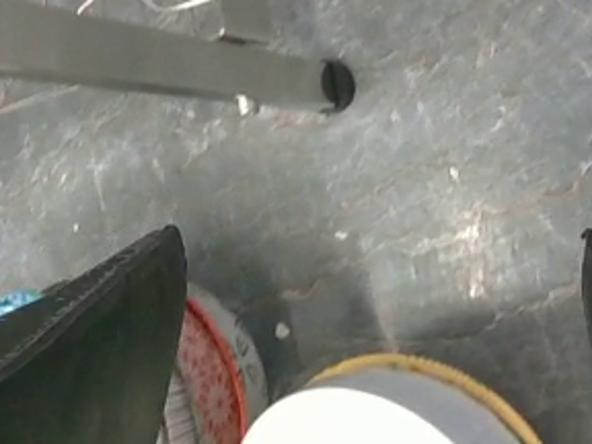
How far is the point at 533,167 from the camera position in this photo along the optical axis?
303 mm

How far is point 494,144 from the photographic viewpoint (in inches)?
12.26

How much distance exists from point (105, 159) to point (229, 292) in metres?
0.100

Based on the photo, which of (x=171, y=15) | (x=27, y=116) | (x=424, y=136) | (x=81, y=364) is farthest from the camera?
(x=27, y=116)

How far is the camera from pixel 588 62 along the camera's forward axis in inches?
11.35

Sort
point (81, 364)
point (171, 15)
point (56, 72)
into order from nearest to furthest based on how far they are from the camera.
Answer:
point (81, 364) → point (56, 72) → point (171, 15)

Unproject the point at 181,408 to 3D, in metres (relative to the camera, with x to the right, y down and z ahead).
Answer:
(-0.040, 0.066, 0.297)

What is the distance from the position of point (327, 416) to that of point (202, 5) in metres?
0.214

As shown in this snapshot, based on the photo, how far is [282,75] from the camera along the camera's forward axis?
309 mm

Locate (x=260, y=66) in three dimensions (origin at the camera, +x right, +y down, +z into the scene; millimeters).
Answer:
(-13, -58, 298)

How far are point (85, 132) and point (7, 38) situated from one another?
0.223 meters

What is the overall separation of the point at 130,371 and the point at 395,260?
226mm

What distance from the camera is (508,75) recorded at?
0.306 metres

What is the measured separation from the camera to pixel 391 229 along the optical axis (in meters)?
0.339

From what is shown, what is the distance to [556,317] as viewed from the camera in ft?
0.997

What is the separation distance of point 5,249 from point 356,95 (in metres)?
0.238

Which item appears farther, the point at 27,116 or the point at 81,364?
the point at 27,116

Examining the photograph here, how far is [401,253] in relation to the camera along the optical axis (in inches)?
13.31

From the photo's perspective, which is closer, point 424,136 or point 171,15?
point 424,136

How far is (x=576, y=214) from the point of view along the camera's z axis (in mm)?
296

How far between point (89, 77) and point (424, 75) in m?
0.146

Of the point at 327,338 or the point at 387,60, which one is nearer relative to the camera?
the point at 387,60

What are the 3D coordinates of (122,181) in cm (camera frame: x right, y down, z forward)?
(-8.7, -2.1, 42.1)
